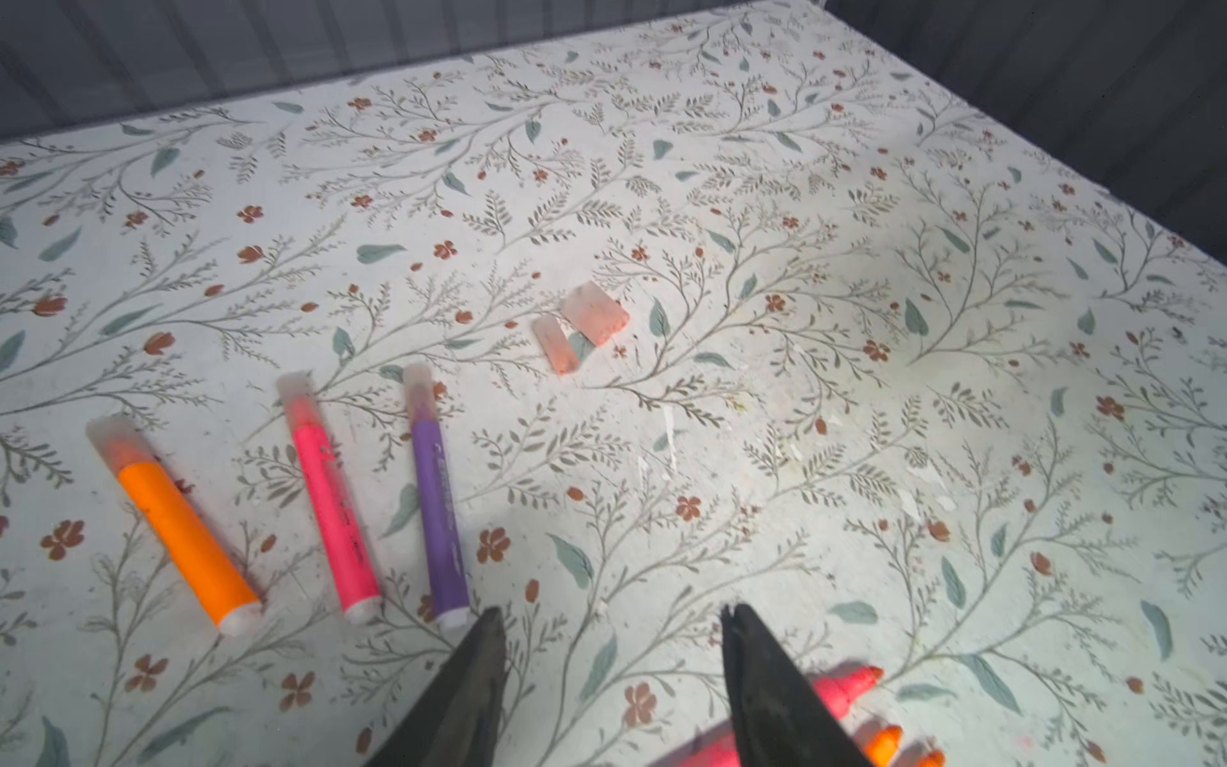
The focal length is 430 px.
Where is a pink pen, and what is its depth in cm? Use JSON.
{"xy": [360, 595], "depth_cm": 18.8}
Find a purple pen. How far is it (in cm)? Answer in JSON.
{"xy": [449, 587], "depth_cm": 19.4}
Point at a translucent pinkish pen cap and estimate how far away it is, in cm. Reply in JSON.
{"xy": [296, 390], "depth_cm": 23.8}
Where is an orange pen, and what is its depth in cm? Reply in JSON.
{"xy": [227, 597], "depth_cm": 18.4}
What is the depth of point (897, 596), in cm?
22.4
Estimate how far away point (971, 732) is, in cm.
19.8
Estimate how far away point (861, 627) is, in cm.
21.5
